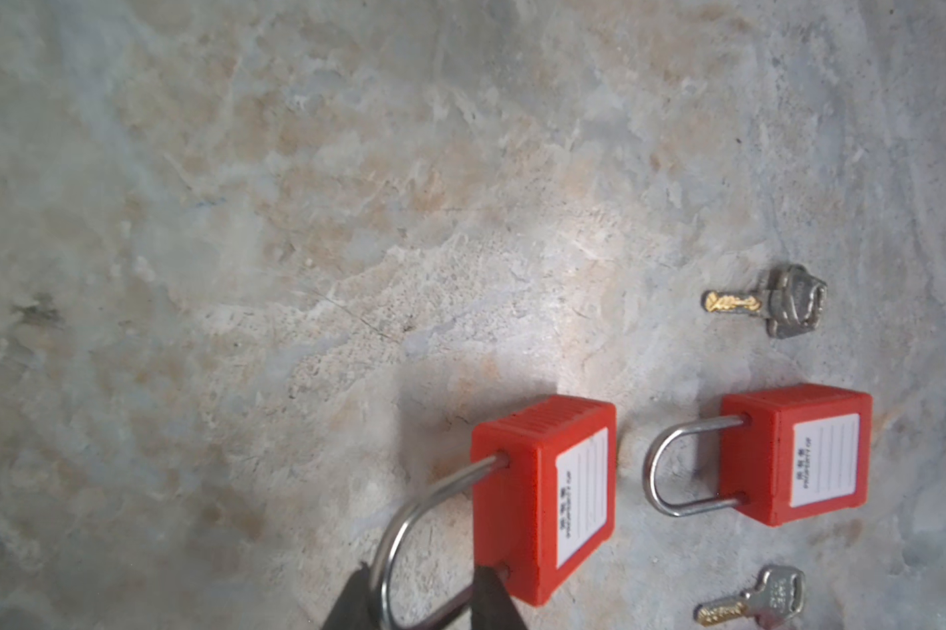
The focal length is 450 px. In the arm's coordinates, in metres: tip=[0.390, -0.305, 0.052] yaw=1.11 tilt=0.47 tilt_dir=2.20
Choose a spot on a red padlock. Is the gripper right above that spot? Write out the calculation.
Red padlock: pixel (544, 497)
Spot straight below the gripper: (386, 506)
Error right in the picture ~ 0.031 m
Error up in the picture ~ 0.014 m
Picture right, in the arm's axes = (cos(yaw), sin(yaw)) = (cos(1.11), sin(1.11)) = (0.445, 0.896)
Picture up, in the arm's axes = (-sin(yaw), cos(yaw)) = (-0.896, 0.445)
Move = error right * picture right + error up * picture up = 0.031 * (0.445, 0.896) + 0.014 * (-0.896, 0.445) = (0.001, 0.034) m
New position = tip + move = (0.390, -0.305) + (0.001, 0.034) = (0.391, -0.271) m
Length of the move = sqrt(0.001**2 + 0.034**2) = 0.034 m
Lined up (within 0.02 m)? 0.034 >= 0.02, so no
